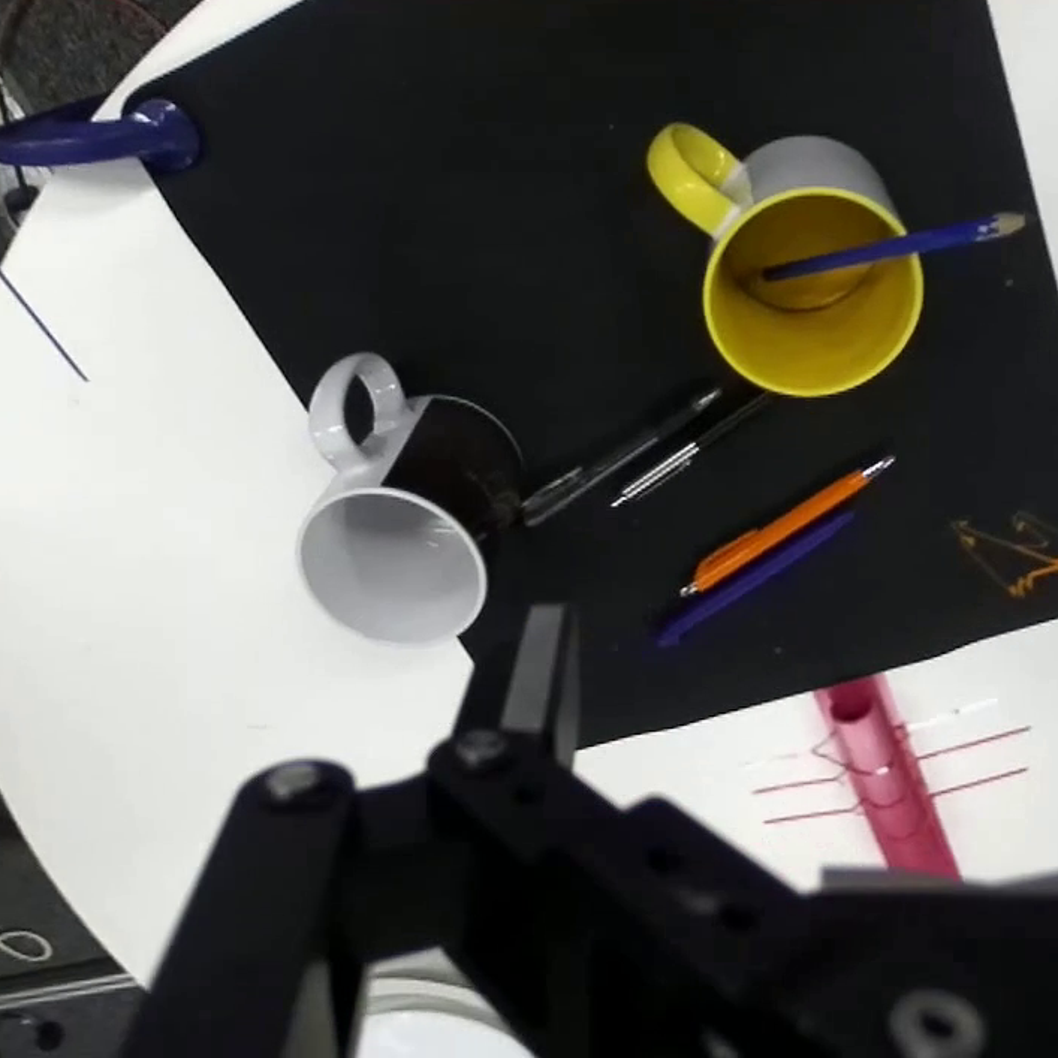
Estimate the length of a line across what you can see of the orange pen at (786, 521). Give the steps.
True size ≈ 13.6 cm
Edge pixels: (679, 591), (886, 457)
Size in pixels = √((886 − 679)² + (591 − 457)²) = 247 px
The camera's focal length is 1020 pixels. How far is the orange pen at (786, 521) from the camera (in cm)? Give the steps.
Depth = focal length × true size ÷ size in pixels = 1020 × 13.6 ÷ 247 = 56.2 cm
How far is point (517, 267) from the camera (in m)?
0.49
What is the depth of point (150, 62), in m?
0.46
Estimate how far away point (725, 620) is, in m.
0.58
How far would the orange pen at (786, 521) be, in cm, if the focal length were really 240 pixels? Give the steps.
Depth = focal length × true size ÷ size in pixels = 240 × 13.6 ÷ 247 = 13.2 cm
